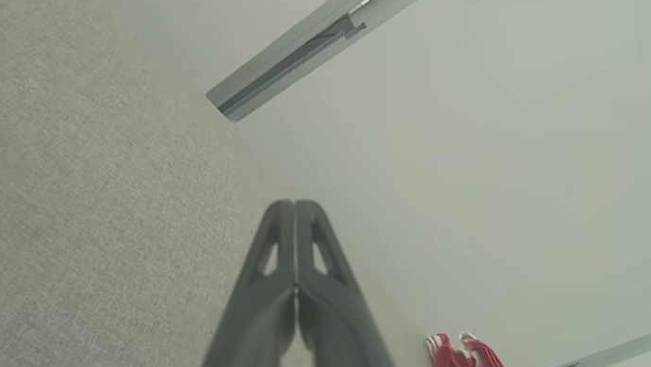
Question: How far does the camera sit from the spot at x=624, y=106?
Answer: 0.740m.

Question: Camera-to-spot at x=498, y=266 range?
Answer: 0.960m.

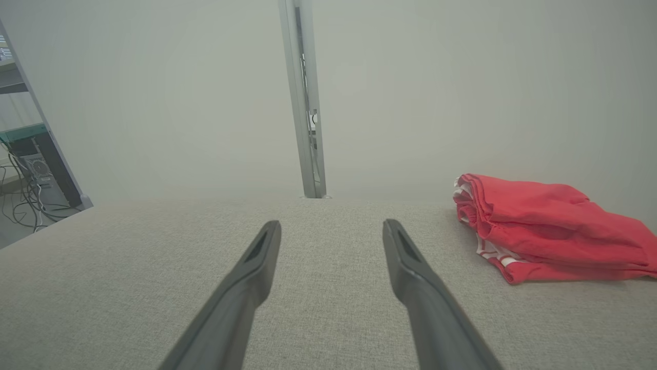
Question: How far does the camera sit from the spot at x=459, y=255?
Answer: 0.303m.

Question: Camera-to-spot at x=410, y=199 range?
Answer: 0.747m.

